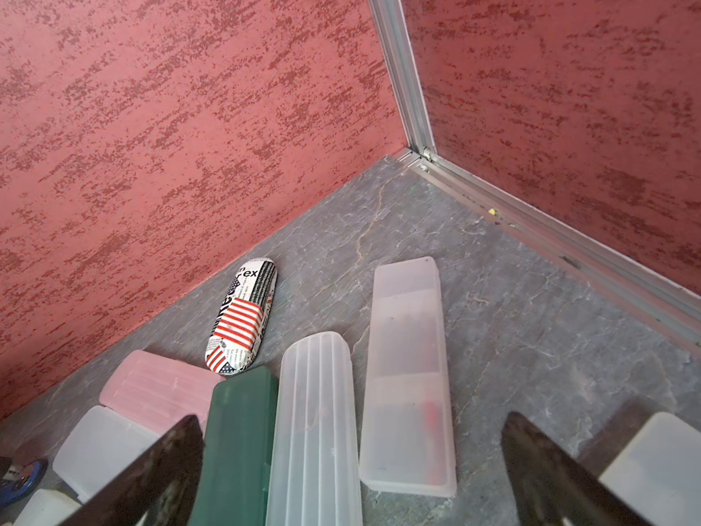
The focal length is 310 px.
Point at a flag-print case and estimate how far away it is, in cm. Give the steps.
Pixel: (241, 319)
Edges: (223, 376), (263, 258)
Span in the image = sqrt((263 - 223)**2 + (376 - 258)**2) = 125 px
Real span ~ 15.6 cm
Depth = focal length * real span / span in the image = 310 * 15.6 / 125 = 38.7 cm
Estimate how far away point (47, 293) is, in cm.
47.4
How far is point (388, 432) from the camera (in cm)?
23.6
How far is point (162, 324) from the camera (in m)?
0.505
